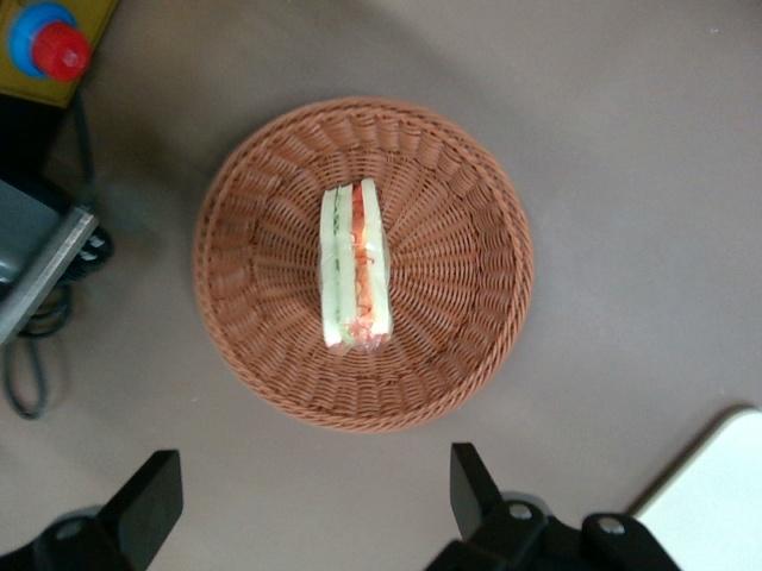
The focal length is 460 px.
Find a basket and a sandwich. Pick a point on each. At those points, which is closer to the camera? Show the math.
Basket: pixel (464, 274), depth ≈ 43.7 cm
Sandwich: pixel (355, 268), depth ≈ 35.5 cm
Compare the depths: 35.5 < 43.7
Answer: sandwich
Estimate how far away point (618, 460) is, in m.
0.490
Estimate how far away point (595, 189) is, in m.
0.427
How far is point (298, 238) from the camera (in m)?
0.436
